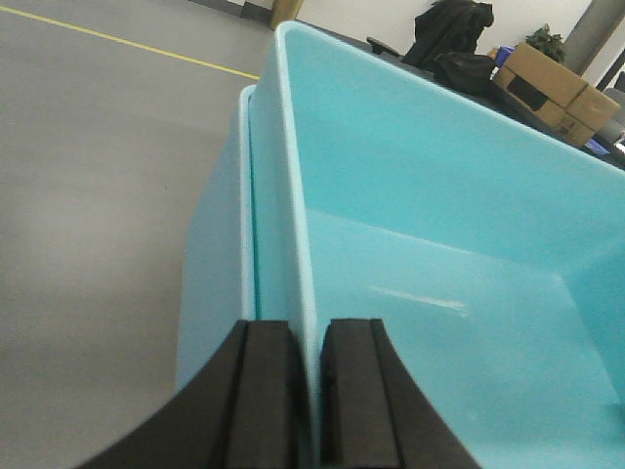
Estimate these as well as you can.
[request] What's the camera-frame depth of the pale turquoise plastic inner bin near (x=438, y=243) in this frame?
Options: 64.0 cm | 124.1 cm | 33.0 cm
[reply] 33.0 cm
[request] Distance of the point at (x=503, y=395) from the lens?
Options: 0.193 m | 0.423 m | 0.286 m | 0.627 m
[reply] 0.286 m
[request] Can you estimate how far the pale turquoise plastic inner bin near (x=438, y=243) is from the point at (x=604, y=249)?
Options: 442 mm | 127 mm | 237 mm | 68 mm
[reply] 127 mm
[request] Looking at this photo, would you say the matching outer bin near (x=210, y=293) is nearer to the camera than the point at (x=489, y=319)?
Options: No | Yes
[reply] Yes
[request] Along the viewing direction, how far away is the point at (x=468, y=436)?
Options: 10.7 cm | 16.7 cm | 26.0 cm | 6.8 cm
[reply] 26.0 cm
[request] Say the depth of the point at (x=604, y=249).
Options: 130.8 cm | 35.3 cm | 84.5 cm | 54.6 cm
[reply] 35.3 cm
